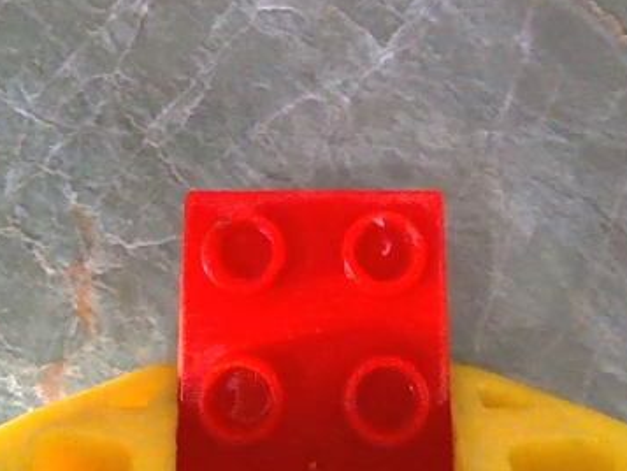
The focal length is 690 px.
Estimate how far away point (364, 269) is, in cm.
7.6
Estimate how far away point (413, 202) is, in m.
0.078
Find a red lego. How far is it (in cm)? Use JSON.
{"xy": [313, 436], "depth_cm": 7.3}
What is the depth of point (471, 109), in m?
0.107
